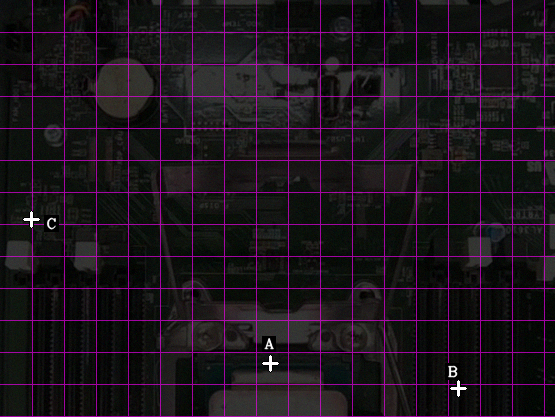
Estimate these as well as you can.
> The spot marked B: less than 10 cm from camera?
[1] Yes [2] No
2
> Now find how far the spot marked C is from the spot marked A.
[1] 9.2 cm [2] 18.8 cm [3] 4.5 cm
1
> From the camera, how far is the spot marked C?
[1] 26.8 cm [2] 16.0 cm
2
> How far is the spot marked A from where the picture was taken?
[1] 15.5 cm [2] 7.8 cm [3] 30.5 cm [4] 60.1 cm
1
